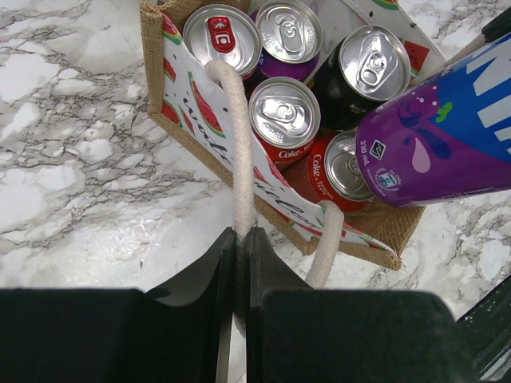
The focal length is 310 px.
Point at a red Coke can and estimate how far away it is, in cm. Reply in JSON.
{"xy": [283, 105], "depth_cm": 22.3}
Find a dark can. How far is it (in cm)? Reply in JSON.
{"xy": [366, 72], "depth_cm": 20.8}
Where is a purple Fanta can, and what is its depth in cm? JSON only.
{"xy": [435, 144], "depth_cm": 14.2}
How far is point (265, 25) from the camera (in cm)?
23.0
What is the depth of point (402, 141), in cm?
15.6
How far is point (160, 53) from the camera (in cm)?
20.1
